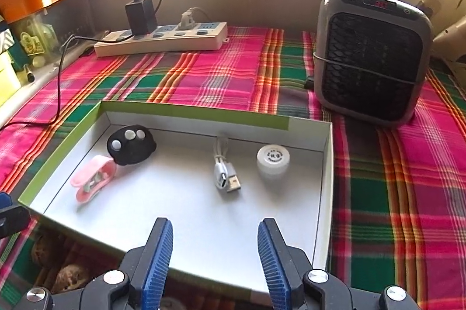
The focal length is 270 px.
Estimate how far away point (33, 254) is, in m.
0.17
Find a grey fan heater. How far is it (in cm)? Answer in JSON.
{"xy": [372, 57], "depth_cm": 20.4}
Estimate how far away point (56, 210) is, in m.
0.22
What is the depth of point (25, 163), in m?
0.28
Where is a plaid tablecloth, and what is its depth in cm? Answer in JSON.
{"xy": [433, 214], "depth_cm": 17.3}
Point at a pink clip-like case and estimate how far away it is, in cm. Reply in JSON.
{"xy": [95, 177], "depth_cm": 22.7}
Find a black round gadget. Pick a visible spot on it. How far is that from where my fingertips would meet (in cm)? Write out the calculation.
Where the fingertips would meet: pixel (214, 232), depth ≈ 12.9 cm
Black round gadget: pixel (130, 144), depth ≈ 24.3 cm
Ahead = object depth - fingertip depth = 24.3 - 12.9 = 11.4 cm
Right of the fingertips ≈ -7.8 cm
Down from the fingertips ≈ -4.9 cm
Straight-line distance = √(ahead² + right² + down²) = √(11.4² + (-7.8)² + (-4.9)²) = 14.7 cm
